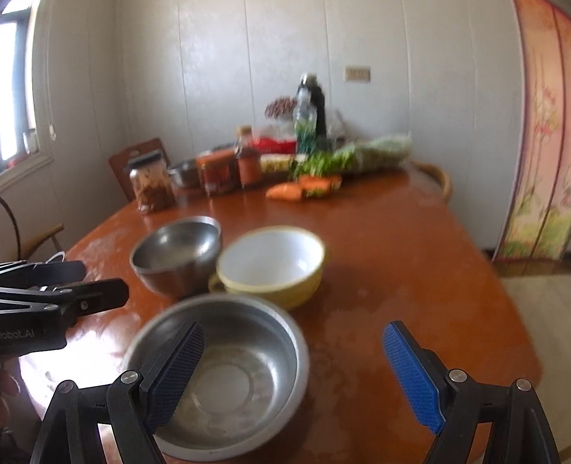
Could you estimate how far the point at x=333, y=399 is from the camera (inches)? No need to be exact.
6 inches.
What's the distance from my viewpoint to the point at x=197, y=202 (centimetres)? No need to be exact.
58 centimetres.
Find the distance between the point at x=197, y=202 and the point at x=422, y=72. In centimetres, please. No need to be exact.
121 centimetres.
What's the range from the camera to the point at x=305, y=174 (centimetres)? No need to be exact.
58 centimetres.
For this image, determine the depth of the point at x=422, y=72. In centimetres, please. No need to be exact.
96 centimetres.
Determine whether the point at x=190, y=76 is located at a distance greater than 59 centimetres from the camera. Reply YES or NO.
YES.
